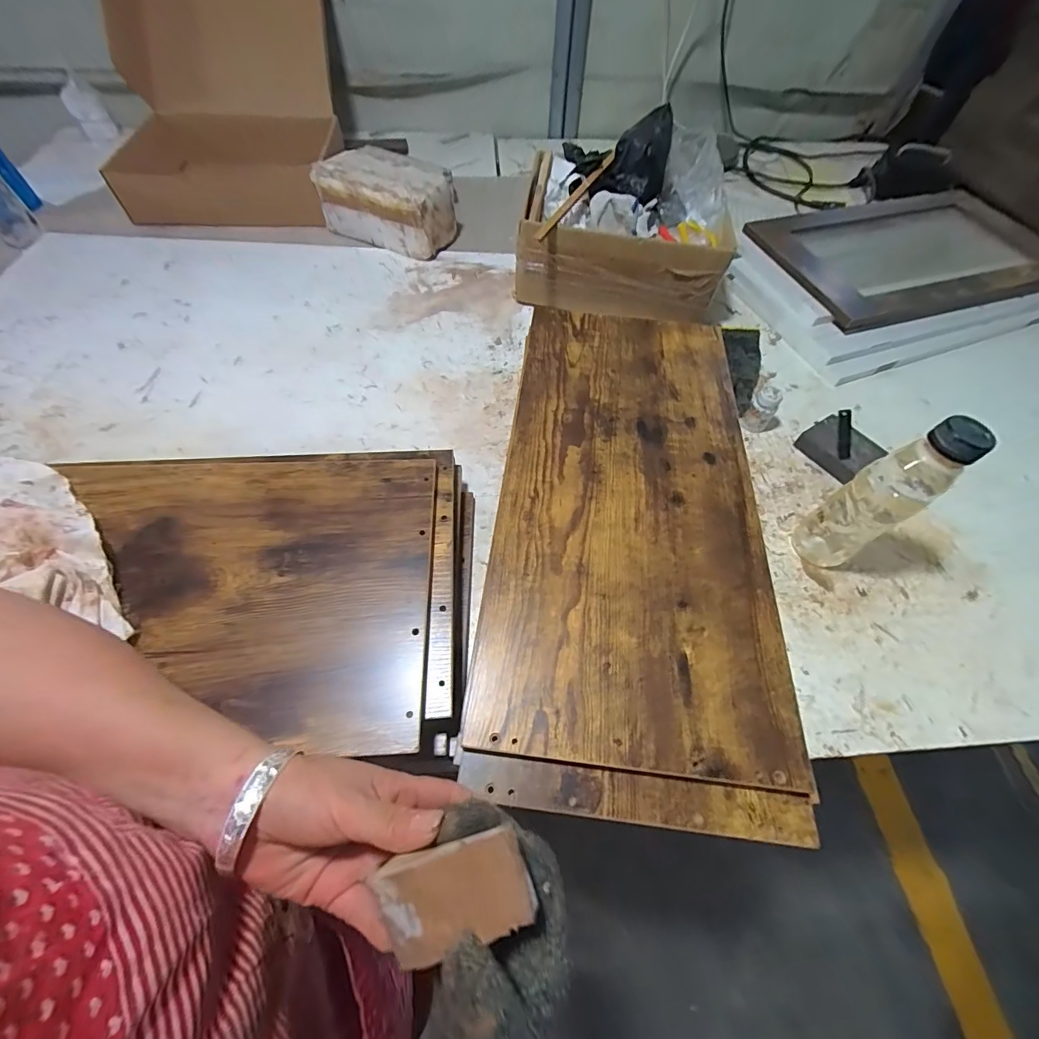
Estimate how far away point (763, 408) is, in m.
0.599
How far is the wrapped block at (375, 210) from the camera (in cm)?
80.9
